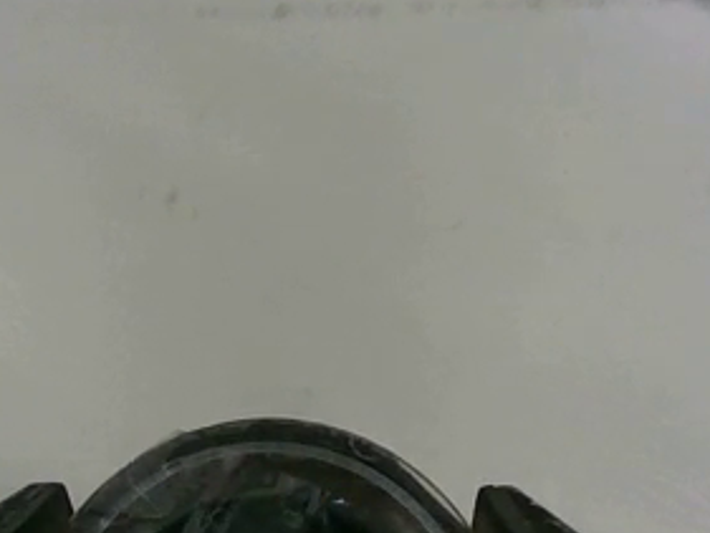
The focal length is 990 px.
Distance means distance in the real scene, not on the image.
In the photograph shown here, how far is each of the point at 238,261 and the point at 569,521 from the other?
0.468ft

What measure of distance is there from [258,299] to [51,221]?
81 millimetres

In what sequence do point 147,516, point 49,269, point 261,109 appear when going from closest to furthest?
point 147,516
point 49,269
point 261,109

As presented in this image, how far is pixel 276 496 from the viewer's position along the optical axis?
0.390 ft

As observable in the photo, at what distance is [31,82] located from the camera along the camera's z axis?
14.85 inches

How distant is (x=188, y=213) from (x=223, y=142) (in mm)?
31

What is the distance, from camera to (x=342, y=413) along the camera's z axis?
0.326 m

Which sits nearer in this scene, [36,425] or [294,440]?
[294,440]

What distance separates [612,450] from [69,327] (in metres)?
0.188

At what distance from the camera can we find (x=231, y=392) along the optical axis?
1.074ft

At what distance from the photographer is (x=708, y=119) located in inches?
15.03

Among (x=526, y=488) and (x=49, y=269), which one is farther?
(x=49, y=269)

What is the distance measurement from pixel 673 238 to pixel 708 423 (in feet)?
0.224

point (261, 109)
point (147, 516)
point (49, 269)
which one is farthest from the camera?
point (261, 109)

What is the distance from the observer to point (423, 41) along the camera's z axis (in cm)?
39.2

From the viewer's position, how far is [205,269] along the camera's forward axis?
347mm

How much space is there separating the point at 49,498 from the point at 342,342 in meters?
0.206

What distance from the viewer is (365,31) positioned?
0.393 meters

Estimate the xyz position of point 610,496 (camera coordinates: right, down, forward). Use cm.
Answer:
(8.3, 7.5, 31.8)

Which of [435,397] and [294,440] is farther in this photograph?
[435,397]

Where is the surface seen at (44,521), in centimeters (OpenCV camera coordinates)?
(-4.2, 3.4, 12.9)

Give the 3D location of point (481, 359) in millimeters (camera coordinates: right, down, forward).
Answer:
(43, 32, 336)

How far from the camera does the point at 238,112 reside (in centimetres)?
37.5
